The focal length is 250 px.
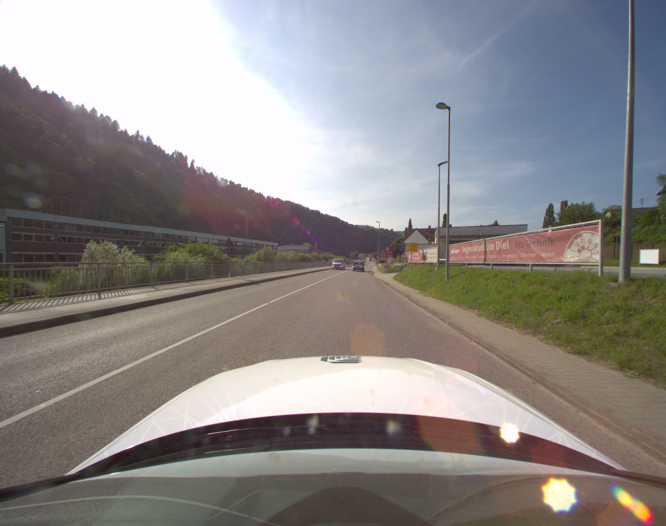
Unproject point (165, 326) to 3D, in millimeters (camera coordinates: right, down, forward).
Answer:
(-3793, 1410, 5483)

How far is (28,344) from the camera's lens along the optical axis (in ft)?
14.3

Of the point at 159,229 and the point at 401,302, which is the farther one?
the point at 159,229

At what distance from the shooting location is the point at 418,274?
16.0 meters

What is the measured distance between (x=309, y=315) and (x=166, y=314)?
12.7 feet

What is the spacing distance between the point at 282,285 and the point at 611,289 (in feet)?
43.2

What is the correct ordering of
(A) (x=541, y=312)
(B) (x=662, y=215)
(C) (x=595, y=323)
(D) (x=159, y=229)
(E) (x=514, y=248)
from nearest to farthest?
(C) (x=595, y=323)
(A) (x=541, y=312)
(E) (x=514, y=248)
(B) (x=662, y=215)
(D) (x=159, y=229)

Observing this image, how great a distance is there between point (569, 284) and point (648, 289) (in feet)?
4.71

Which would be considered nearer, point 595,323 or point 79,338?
point 595,323

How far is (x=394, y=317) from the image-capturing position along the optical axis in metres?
6.53

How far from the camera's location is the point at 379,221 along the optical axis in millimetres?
41731

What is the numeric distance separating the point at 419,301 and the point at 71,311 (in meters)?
10.1

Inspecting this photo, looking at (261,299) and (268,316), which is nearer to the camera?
(268,316)

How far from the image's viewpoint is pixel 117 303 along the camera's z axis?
7567 mm

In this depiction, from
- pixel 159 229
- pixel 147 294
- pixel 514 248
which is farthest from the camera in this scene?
pixel 159 229

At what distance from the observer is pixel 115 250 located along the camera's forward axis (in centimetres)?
2994

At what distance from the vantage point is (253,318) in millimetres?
6301

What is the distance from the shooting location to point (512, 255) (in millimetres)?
8615

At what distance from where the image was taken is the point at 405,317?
6661 millimetres

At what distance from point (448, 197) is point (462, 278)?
12.2 ft

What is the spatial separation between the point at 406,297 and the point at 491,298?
147 inches

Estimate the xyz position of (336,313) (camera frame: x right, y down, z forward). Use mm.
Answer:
(-26, 1439, 7030)

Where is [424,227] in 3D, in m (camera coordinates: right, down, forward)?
(25.87, -9.99, 74.46)
